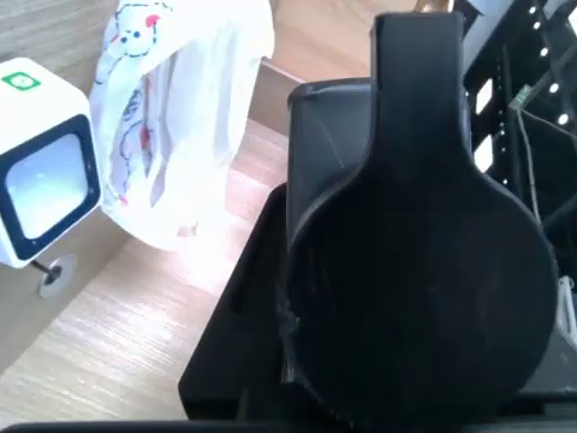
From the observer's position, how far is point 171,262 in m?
0.649

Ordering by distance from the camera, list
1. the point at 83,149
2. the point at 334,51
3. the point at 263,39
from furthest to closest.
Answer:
the point at 334,51, the point at 263,39, the point at 83,149

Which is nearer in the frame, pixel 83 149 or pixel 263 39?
pixel 83 149

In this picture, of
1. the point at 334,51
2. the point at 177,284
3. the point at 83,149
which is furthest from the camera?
the point at 334,51

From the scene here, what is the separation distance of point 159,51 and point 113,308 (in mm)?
385

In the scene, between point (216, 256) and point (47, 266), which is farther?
point (216, 256)

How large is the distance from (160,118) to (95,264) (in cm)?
22.8

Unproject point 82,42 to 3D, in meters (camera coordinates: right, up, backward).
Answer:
(-0.176, 0.150, -0.353)

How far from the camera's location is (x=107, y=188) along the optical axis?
439 mm

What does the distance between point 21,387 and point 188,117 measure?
384 millimetres

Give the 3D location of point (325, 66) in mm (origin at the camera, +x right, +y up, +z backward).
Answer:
(79, 314, -818)

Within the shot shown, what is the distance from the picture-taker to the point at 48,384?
49.6 cm

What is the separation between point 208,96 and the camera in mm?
537

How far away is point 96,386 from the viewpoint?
50.9 centimetres

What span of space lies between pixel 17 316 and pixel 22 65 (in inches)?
11.89

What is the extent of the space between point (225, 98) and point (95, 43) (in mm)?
192

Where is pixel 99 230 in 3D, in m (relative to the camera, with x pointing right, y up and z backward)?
(-0.248, -0.018, -0.543)

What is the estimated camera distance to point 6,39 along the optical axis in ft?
0.946

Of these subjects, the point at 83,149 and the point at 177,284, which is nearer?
the point at 83,149

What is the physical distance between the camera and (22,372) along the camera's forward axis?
0.497m

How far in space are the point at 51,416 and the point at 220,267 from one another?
289 mm

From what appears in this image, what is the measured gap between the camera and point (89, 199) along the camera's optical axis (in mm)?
346

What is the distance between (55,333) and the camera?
534 mm
